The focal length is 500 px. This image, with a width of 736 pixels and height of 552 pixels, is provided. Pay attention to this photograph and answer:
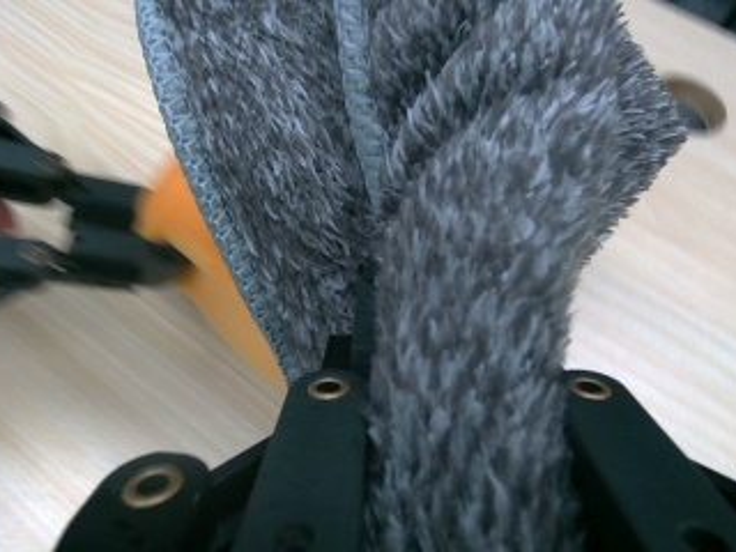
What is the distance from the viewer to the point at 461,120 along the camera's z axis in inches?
3.18

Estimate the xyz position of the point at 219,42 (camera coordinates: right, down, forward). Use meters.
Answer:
(-0.028, -0.044, 0.096)

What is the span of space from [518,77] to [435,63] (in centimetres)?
1.6

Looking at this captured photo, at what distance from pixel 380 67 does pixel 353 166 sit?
0.76 inches

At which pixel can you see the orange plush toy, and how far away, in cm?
(212, 286), 17.7 cm

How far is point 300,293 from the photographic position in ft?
0.349

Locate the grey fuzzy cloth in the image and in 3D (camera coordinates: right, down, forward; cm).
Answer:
[442,194], at (1.2, -1.3, 7.7)

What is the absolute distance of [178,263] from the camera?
174mm

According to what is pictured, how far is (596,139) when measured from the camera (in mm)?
73

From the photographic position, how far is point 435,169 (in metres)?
0.079

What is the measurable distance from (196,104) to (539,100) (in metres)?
0.063

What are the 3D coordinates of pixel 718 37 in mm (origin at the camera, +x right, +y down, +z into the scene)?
(244, -165, 335)

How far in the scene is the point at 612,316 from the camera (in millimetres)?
240

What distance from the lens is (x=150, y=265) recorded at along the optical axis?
0.172 m

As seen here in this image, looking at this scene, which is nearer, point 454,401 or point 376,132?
point 454,401

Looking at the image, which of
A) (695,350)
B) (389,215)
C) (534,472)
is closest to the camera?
(534,472)

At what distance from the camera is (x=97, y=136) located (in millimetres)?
273
